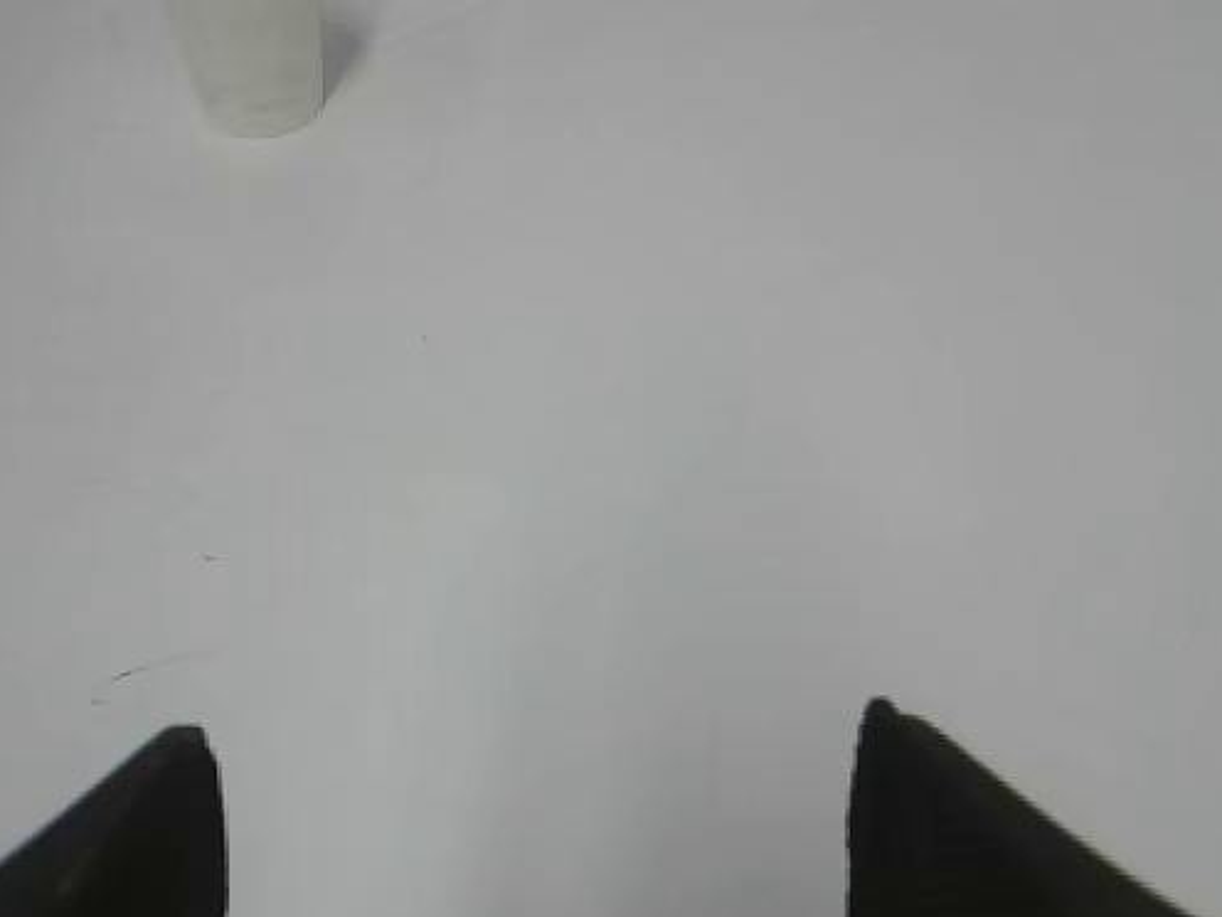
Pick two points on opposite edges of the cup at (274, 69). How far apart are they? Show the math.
True size ≈ 5.4 cm
Edge pixels: (188, 69), (323, 69)
Size in pixels = 323 - 188 = 135 px
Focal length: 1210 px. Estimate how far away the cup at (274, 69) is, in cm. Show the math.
Distance = focal length * true size / size in pixels = 1210 * 5.4 / 135 = 48.4 cm
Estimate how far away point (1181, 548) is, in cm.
38.6
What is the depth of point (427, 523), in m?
0.387
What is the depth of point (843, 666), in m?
0.358
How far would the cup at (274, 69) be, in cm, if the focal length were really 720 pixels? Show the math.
Distance = focal length * true size / size in pixels = 720 * 5.4 / 135 = 28.8 cm
